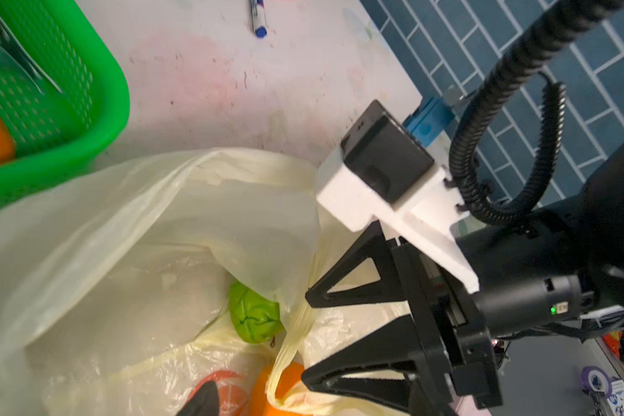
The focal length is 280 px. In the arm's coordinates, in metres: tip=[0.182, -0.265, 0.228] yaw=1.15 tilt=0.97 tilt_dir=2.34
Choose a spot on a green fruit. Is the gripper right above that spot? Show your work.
Green fruit: at (254, 312)
Where the gripper would land: (202, 372)
Offset right in the image ≈ 0.032 m
Offset up in the image ≈ 0.047 m
Image right, in the arm's axes = (cos(yaw), sin(yaw)) = (cos(1.15), sin(1.15)) = (0.408, 0.913)
Image up, in the arm's axes = (-sin(yaw), cos(yaw)) = (-0.913, 0.408)
Move = offset right × image right + offset up × image up = 0.032 × (0.408, 0.913) + 0.047 × (-0.913, 0.408) = (-0.030, 0.048) m
Goal = tip + move = (0.182, -0.265) + (-0.030, 0.048) = (0.152, -0.217) m
Distance to move = √((-0.030)² + 0.048²) = 0.057 m
Lined up (within 0.02 m)? 0.057 ≥ 0.02, so no
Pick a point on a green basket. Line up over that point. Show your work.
Green basket: at (64, 128)
Where the gripper would land: (202, 372)
Offset right in the image ≈ -0.159 m
Offset up in the image ≈ 0.207 m
Image right, in the arm's axes = (cos(yaw), sin(yaw)) = (cos(1.15), sin(1.15)) = (0.408, 0.913)
Image up, in the arm's axes = (-sin(yaw), cos(yaw)) = (-0.913, 0.408)
Move = offset right × image right + offset up × image up = -0.159 × (0.408, 0.913) + 0.207 × (-0.913, 0.408) = (-0.254, -0.061) m
Goal = tip + move = (0.182, -0.265) + (-0.254, -0.061) = (-0.072, -0.326) m
Distance to move = √((-0.254)² + (-0.061)²) = 0.261 m
Lined up before the move (within 0.02 m)? 0.261 ≥ 0.02, so no
